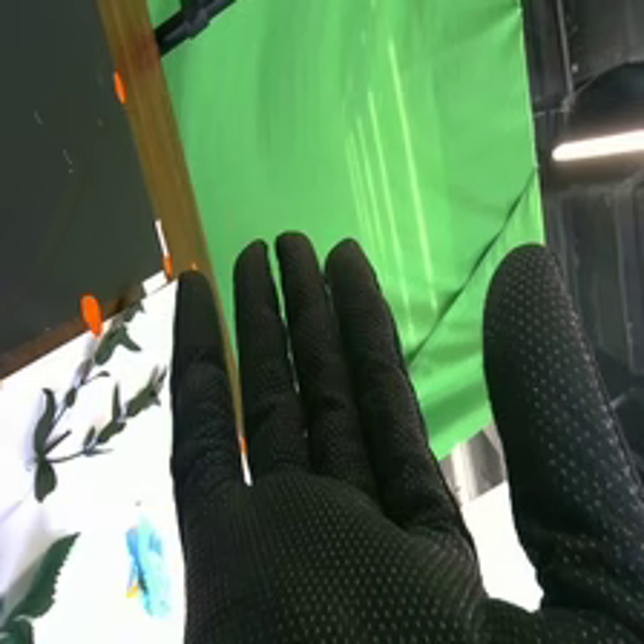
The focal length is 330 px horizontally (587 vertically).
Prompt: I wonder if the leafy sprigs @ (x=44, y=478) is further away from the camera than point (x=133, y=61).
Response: no

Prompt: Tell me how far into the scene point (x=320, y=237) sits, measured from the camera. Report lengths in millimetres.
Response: approximately 1194 mm

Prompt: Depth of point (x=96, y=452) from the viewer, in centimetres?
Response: approximately 22.3 cm

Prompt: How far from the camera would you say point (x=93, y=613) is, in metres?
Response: approximately 0.199 m

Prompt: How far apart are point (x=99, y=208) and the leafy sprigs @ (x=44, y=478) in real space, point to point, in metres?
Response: approximately 0.138 m

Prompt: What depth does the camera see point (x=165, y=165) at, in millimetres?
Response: approximately 399 mm

